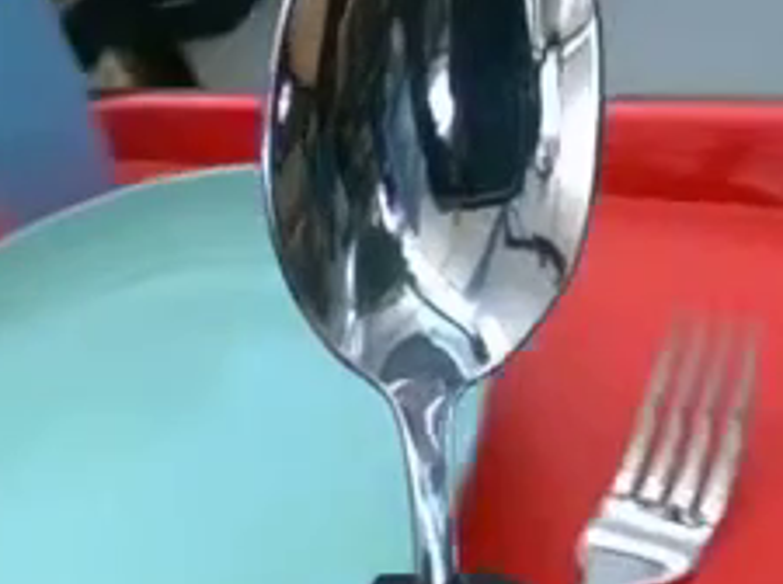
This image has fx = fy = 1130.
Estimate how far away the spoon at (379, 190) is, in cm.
11.6
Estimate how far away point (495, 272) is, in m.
0.12
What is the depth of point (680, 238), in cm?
31.1
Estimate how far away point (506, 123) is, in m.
0.11
